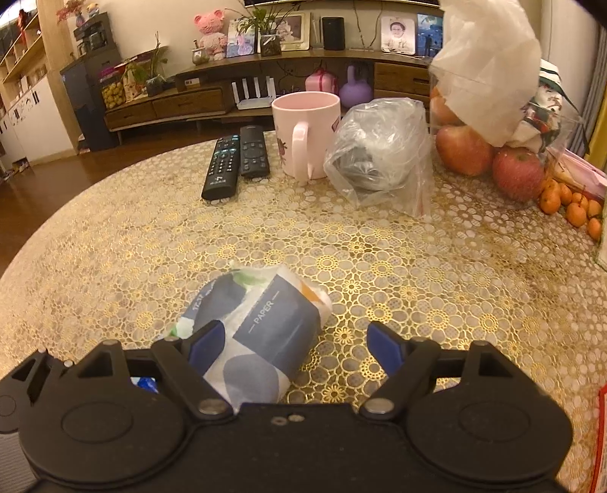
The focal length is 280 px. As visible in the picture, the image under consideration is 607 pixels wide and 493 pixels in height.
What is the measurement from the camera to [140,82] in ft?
5.028

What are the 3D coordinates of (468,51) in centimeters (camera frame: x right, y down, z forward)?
(16.6, -20.2, 18.0)

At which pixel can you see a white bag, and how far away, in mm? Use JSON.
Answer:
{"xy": [489, 68], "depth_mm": 175}

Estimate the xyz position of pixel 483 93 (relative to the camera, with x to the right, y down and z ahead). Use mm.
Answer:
(189, -168, 204)

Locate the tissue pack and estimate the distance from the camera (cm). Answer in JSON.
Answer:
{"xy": [261, 333], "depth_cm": 14.8}

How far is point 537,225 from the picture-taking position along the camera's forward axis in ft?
0.842

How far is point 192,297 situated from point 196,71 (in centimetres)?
163.7

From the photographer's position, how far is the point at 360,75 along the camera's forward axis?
1.202 m

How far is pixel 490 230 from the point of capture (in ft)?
0.848

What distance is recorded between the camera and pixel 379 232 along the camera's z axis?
0.881 ft

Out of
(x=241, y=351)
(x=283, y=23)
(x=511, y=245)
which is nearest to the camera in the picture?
(x=241, y=351)

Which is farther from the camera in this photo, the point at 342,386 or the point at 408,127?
the point at 408,127

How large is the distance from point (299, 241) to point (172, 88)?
1.907 m

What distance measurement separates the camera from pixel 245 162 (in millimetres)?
355

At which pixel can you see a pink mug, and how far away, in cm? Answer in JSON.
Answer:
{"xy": [305, 132], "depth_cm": 26.6}

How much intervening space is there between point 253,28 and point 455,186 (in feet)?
5.469

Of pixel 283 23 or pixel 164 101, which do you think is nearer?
pixel 283 23

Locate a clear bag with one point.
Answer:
[379,151]

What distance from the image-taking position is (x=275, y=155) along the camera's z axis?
392mm

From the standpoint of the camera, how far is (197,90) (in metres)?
1.384

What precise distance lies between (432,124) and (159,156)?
0.454 m
